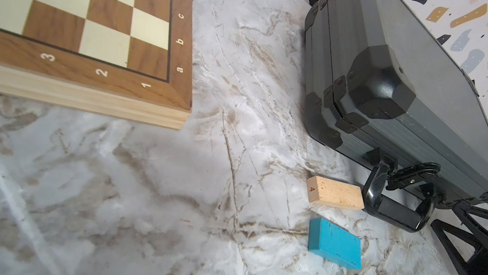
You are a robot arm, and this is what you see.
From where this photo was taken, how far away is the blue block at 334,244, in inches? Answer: 8.5 in
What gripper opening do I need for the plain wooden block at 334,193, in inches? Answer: 1.1 in
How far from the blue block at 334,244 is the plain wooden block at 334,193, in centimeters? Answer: 5.0 cm
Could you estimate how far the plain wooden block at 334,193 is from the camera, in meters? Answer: 0.241 m
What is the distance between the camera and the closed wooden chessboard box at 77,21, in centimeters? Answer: 13.9 cm
